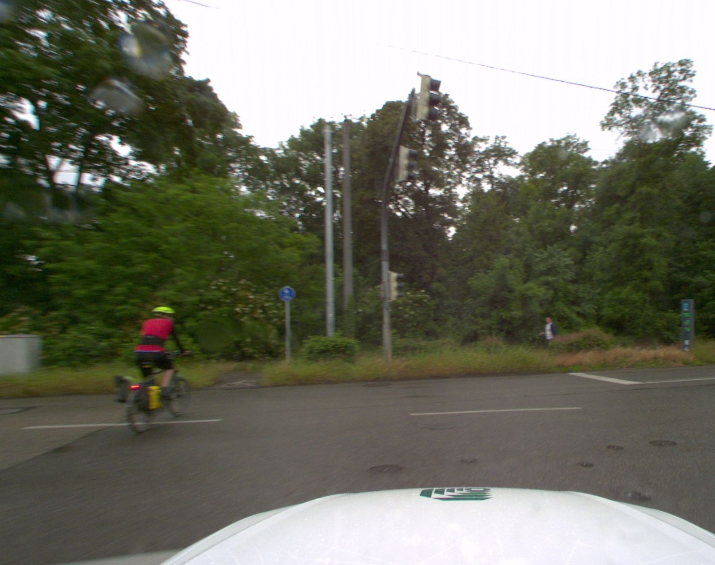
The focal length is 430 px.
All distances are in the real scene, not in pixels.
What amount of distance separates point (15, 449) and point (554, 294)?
64.2 feet

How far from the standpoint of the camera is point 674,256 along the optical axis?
21.1m

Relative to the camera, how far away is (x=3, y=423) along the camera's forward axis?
841 centimetres

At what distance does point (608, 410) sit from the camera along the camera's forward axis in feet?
21.2

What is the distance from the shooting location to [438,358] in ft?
42.1

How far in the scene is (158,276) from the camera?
1986 cm

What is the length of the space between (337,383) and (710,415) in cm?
888

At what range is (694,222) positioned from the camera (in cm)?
2129

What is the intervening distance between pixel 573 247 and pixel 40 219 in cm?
2728

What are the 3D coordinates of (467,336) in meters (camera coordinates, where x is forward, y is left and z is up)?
(19.84, -5.29, -2.52)

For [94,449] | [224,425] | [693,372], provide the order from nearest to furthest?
[94,449] < [224,425] < [693,372]

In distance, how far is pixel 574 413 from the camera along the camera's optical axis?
6.37 metres

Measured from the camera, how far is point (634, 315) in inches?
744

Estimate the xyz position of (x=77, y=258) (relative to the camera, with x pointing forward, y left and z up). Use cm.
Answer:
(2028, 1083, 79)

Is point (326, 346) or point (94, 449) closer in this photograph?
point (94, 449)

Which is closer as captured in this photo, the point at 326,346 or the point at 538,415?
the point at 538,415

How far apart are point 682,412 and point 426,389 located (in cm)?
547

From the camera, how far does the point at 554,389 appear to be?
344 inches

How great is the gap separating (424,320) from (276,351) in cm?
707

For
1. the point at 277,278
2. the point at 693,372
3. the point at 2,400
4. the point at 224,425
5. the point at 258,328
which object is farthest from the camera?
the point at 277,278

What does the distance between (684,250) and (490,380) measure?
17.7m

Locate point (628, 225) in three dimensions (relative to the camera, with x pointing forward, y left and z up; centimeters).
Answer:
(1984, -1371, 295)
